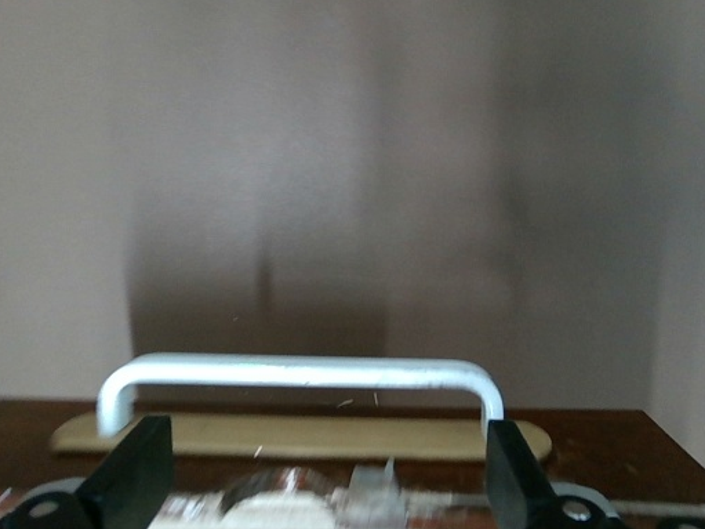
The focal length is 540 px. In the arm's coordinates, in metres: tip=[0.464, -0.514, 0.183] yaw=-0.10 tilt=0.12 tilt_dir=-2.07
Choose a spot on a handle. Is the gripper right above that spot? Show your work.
Handle: pixel (297, 380)
Spot straight below the gripper: (362, 264)
Gap right in the picture ≈ -0.021 m
Gap up in the picture ≈ -0.012 m
Picture right, in the arm's axes = (cos(yaw), sin(yaw)) = (cos(-0.10), sin(-0.10)) = (0.995, -0.100)
Picture up, in the arm's axes = (-sin(yaw), cos(yaw)) = (0.100, 0.995)
Move = gap right * picture right + gap up * picture up = -0.021 * (0.995, -0.100) + (-0.012) * (0.100, 0.995) = (-0.022, -0.010) m
Goal = tip + move = (0.464, -0.514) + (-0.022, -0.010) = (0.442, -0.524) m
Length of the move = sqrt((-0.022)^2 + (-0.010)^2) = 0.024 m
Lined up (within 0.02 m)? 0.024 >= 0.02, so no
